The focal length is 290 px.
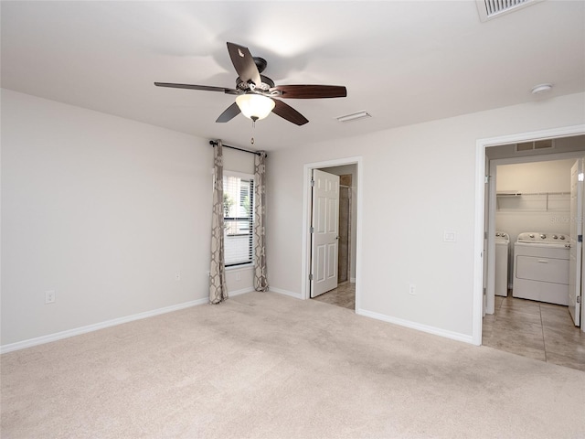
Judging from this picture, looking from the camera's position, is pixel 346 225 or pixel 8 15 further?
pixel 346 225

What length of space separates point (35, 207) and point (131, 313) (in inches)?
62.3

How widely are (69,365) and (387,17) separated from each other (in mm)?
3583

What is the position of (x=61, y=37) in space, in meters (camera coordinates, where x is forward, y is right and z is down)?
(1.93, -1.54, -1.21)

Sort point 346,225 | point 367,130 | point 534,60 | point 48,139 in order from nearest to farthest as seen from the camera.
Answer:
point 534,60 < point 48,139 < point 367,130 < point 346,225

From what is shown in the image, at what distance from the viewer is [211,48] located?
201cm

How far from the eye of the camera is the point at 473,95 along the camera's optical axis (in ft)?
8.80

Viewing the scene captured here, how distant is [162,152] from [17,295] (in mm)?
2176

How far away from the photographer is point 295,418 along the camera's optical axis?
190cm

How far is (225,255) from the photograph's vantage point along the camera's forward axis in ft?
15.7

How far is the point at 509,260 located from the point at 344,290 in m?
3.14

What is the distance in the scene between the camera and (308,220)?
4746 millimetres

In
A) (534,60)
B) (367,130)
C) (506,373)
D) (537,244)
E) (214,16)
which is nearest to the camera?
(214,16)

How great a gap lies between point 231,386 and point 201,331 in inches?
47.3

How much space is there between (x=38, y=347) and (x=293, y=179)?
375cm

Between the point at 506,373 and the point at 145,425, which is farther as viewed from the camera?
the point at 506,373

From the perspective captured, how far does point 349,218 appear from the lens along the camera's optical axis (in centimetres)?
613

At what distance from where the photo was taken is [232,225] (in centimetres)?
484

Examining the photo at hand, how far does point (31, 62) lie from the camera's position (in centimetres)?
225

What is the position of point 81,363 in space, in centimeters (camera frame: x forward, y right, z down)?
(255, -186, 127)

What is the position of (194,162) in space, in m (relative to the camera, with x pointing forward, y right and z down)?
(4.27, -1.45, -0.84)

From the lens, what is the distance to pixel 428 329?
341 centimetres

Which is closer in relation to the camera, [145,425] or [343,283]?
[145,425]
